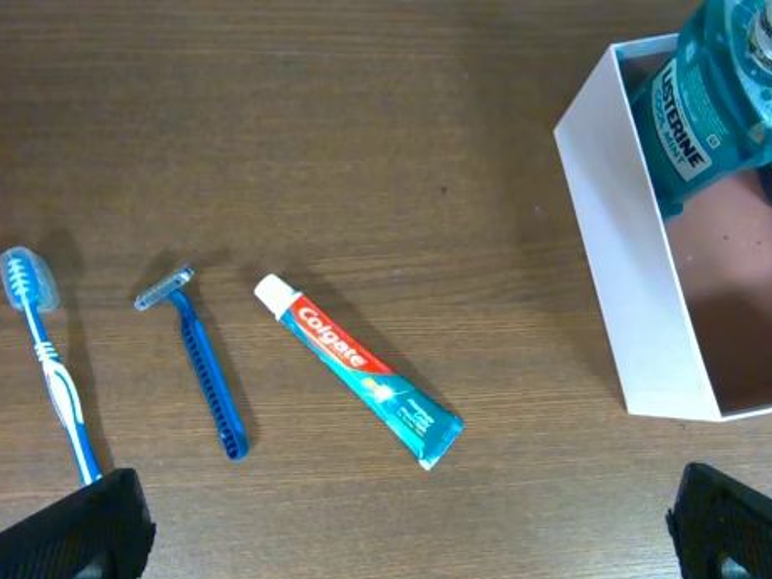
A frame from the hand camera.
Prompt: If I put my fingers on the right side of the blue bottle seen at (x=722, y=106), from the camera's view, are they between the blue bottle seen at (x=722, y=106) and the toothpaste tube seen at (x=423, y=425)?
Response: No.

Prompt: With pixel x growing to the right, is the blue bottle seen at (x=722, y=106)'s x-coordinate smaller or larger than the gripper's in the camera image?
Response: Larger.

